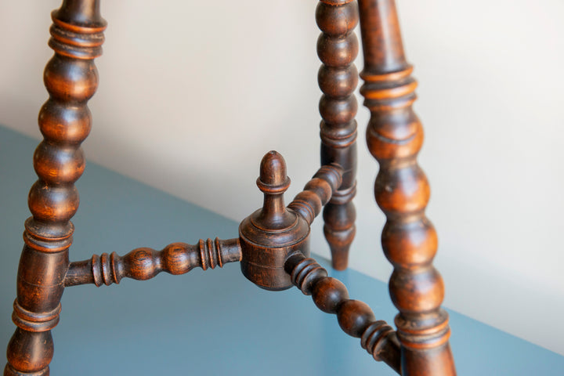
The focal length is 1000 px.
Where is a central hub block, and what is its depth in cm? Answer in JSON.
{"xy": [272, 229], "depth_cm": 80.0}
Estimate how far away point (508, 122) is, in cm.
87.2
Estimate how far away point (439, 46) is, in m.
0.89
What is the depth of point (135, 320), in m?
0.91
